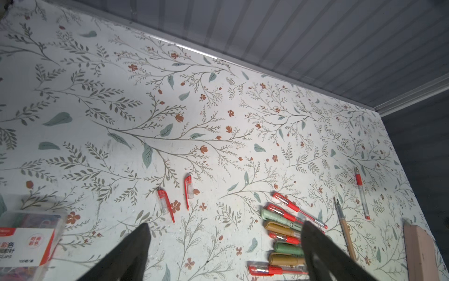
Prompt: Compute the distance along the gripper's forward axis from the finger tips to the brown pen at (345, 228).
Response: 17.7 centimeters

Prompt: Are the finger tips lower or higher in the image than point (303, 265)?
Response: Higher

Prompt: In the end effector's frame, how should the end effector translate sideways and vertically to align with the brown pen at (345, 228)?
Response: Right: 28.2 centimeters / down: 25.0 centimeters

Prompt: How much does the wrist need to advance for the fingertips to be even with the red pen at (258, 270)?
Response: 7.8 centimeters

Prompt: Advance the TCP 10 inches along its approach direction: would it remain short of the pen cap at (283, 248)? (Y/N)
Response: N

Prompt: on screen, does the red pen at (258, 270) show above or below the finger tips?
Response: Below

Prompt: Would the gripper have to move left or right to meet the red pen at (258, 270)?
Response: Right

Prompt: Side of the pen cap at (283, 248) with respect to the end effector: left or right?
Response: Right

